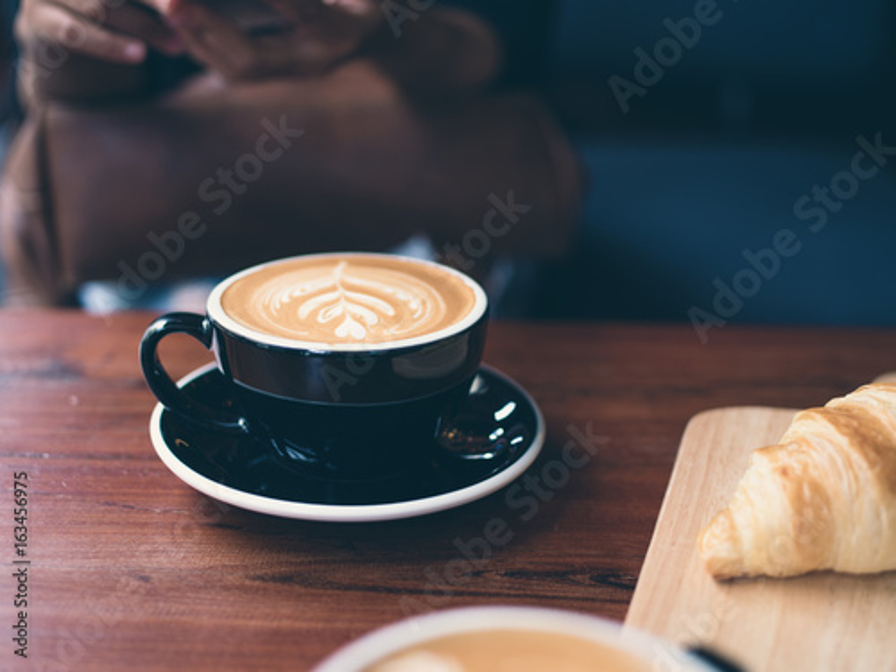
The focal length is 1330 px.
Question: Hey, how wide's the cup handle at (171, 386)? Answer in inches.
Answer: 1.1

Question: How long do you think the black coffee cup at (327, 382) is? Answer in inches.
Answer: 4.8

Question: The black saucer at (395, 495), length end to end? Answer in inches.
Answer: 5.7

